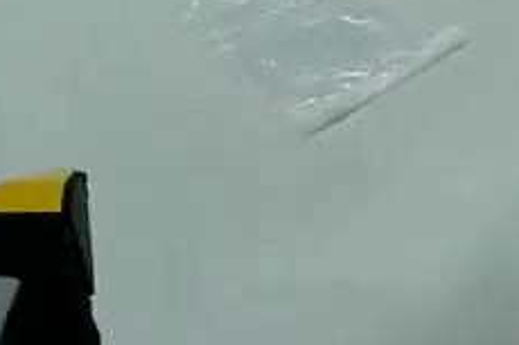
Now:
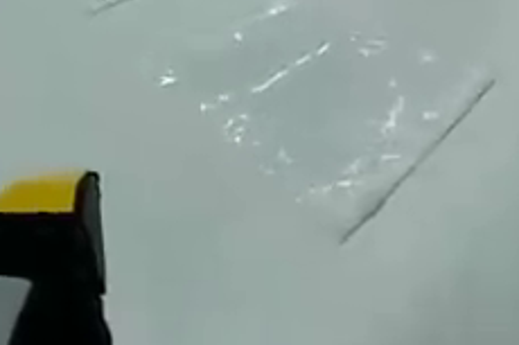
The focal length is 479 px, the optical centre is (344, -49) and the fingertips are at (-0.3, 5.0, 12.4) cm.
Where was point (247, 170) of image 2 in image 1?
[245, 94]
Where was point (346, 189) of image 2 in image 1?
[316, 103]
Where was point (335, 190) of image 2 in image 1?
[308, 104]
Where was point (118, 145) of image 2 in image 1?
[139, 87]
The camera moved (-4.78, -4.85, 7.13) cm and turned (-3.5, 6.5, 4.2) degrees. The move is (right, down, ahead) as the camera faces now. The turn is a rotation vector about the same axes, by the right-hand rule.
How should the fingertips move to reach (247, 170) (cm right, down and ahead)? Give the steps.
In image 1: (245, 94)
Lens distortion: too large to triangulate
Depth ≈ 27.7 cm
Right of the camera ≈ -6.2 cm
Down from the camera ≈ 13.9 cm
Offset = (right, down, depth) - fingertips = (-6.2, 13.9, 27.7) - (-0.3, 5.0, 12.4) = (-5.9, 8.9, 15.3) cm
Between the fingers? no
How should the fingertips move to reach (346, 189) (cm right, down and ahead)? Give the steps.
In image 1: (316, 103)
Lens distortion: too large to triangulate
Depth ≈ 25.7 cm
Right of the camera ≈ 0.1 cm
Down from the camera ≈ 14.0 cm
Offset = (right, down, depth) - fingertips = (0.1, 14.0, 25.7) - (-0.3, 5.0, 12.4) = (0.4, 9.0, 13.3) cm
Between the fingers? no
